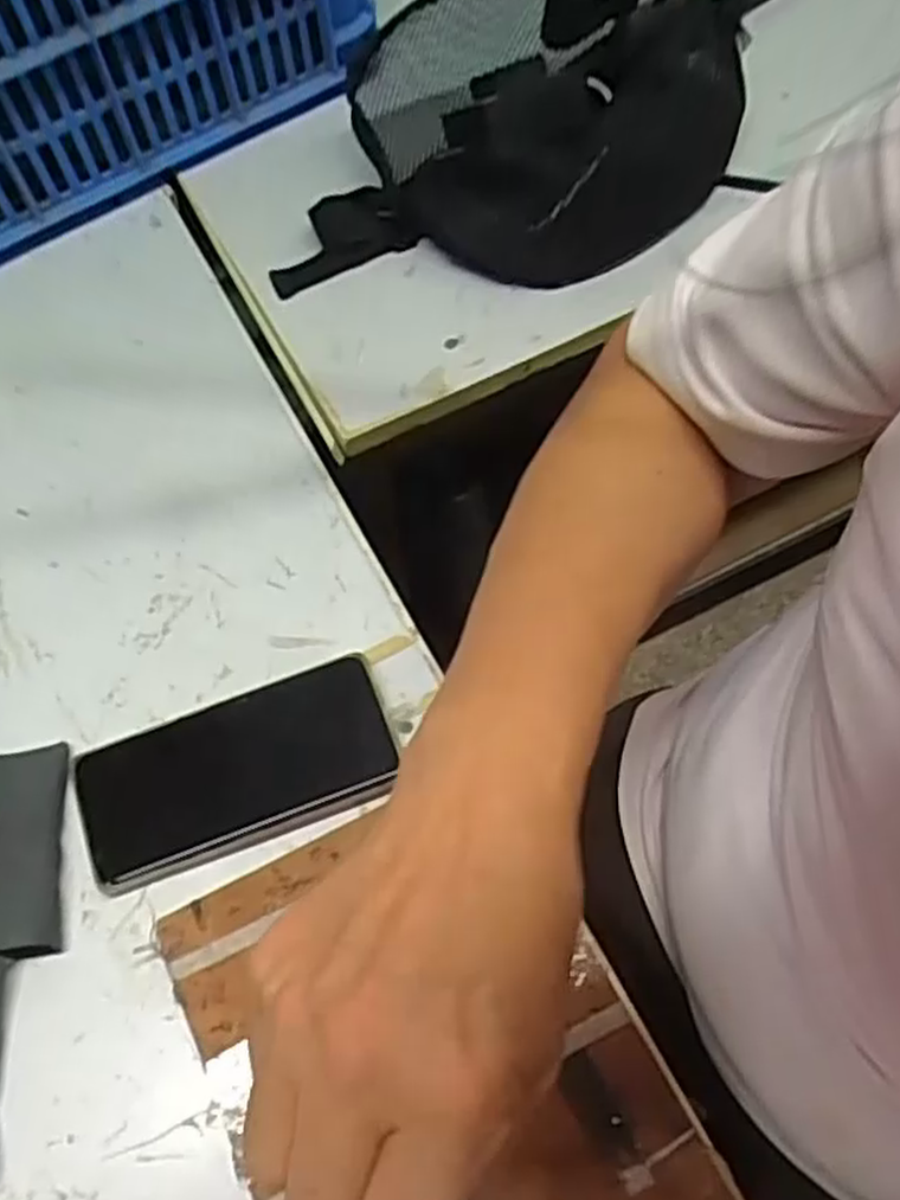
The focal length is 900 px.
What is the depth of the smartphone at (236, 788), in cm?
45.8
